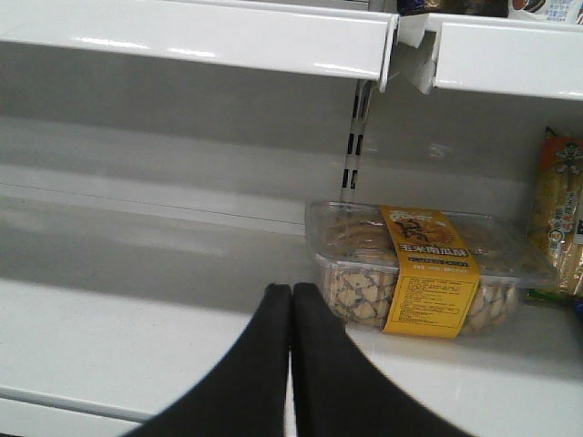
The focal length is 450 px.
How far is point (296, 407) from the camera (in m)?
0.104
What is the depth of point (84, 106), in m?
0.625
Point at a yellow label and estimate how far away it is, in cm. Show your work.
Location: (424, 269)
Opposite edges: (399, 272), (479, 271)
Apparent size = sqrt((479 - 399)^2 + (272 - 271)^2) = 80 px
True size: about 7.2 cm
Distance from the camera = focal length * true size / apparent size = 450 * 7.2 / 80 = 40.5 cm
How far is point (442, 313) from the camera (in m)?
0.432
